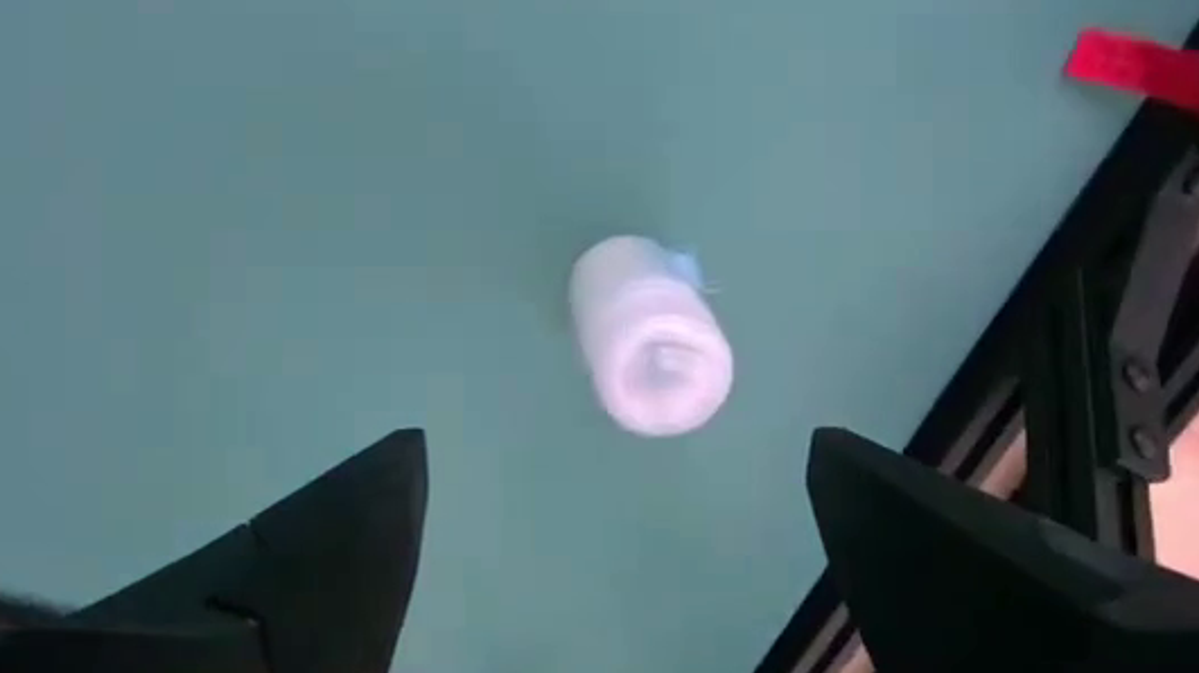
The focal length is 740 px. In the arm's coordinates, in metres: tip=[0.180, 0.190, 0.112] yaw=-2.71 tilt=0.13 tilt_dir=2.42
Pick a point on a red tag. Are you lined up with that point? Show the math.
Red tag: pixel (1157, 73)
Going straight down, the gripper lands at: (582, 223)
Offset right in the image ≈ 0.149 m
Offset up in the image ≈ 0.043 m
Image right, in the arm's axes = (cos(yaw), sin(yaw)) = (cos(-2.71), sin(-2.71)) = (-0.908, -0.418)
Image up, in the arm's axes = (-sin(yaw), cos(yaw)) = (0.418, -0.908)
Move = offset right × image right + offset up × image up = 0.149 × (-0.908, -0.418) + 0.043 × (0.418, -0.908) = (-0.117, -0.101) m
New position = tip + move = (0.180, 0.190) + (-0.117, -0.101) = (0.063, 0.089) m
Distance to move = √((-0.117)² + (-0.101)²) = 0.155 m
Lined up (within 0.02 m)? 0.155 ≥ 0.02, so no
